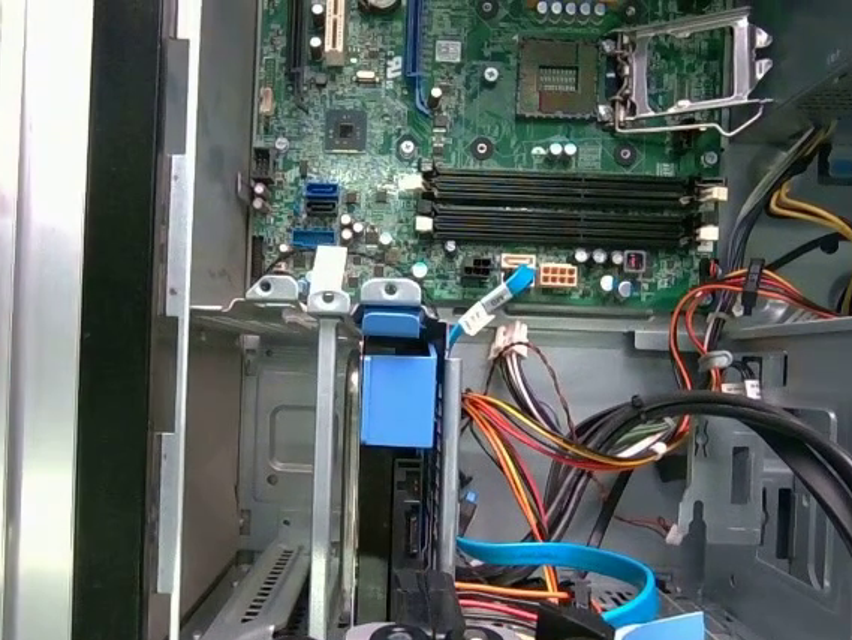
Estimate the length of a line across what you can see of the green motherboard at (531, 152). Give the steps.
Real span ≈ 24.2 cm
Opposite edges: (255, 145), (719, 157)
Apparent span = √((719 - 255)² + (157 - 145)²) = 464 px
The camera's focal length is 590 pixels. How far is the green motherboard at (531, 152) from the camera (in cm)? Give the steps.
Depth = focal length × real span / apparent span = 590 × 24.2 / 464 = 30.8 cm
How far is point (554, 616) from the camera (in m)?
0.119
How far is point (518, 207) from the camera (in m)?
0.305
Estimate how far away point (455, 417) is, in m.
0.181
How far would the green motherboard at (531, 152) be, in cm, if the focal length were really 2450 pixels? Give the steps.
Depth = focal length × real span / apparent span = 2450 × 24.2 / 464 = 127.8 cm
